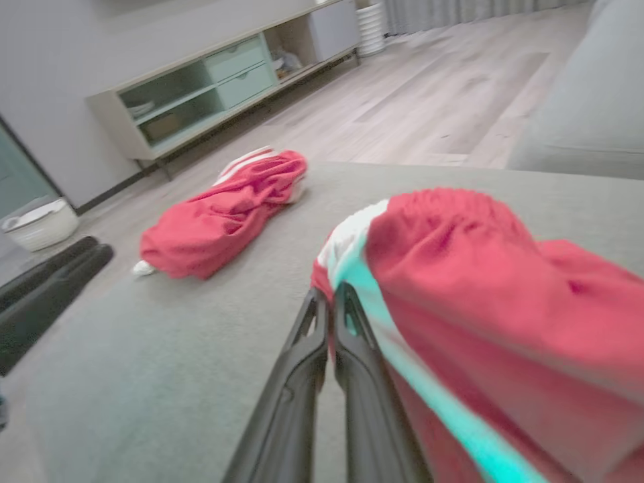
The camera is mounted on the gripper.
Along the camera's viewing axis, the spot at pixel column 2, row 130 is 66.4 inches out.
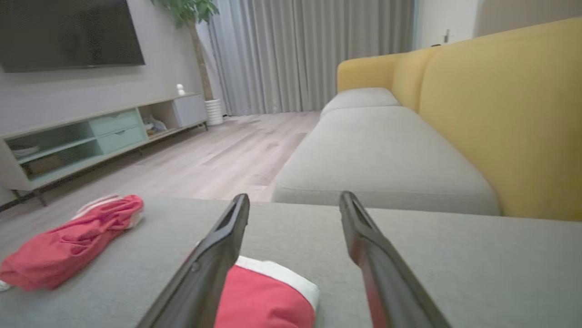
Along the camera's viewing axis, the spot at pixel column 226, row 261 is 3.2 inches out.
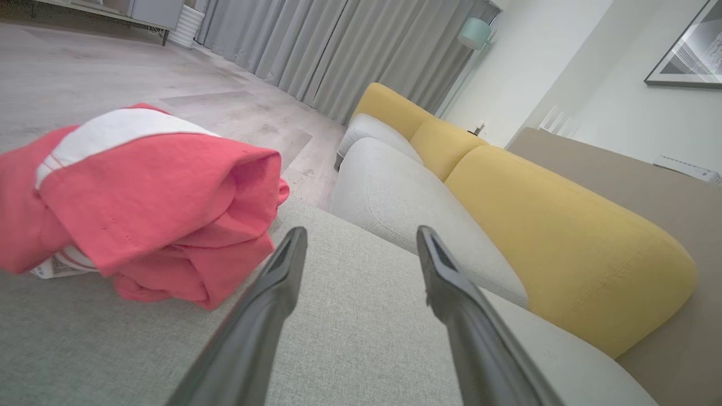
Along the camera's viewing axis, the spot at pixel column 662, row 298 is 26.4 inches out.
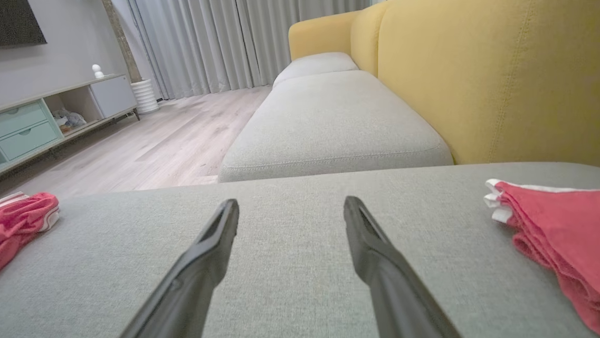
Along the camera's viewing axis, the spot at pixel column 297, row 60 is 97.9 inches out.
